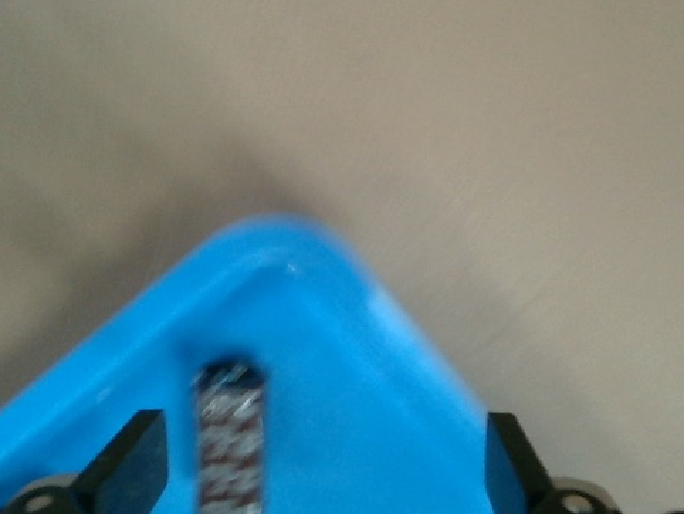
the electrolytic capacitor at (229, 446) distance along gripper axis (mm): 53
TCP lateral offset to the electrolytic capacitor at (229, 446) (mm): left: 42
